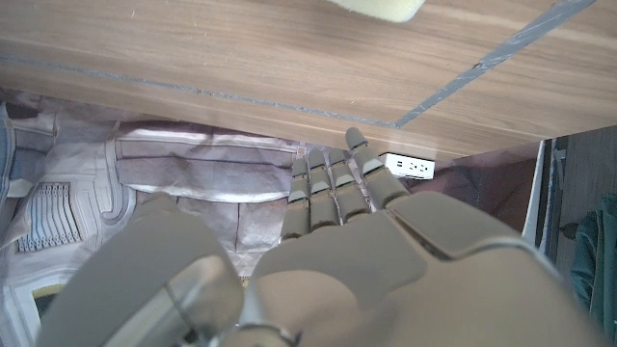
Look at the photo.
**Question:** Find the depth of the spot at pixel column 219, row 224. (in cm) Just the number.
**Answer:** 67.4

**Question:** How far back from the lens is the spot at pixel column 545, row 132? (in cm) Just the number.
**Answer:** 31.8

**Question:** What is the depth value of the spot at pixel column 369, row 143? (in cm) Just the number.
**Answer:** 54.1

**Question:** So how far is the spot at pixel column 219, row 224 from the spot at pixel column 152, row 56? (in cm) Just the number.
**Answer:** 47.0

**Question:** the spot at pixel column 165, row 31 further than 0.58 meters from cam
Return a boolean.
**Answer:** False

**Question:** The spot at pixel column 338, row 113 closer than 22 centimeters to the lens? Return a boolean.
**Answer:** False

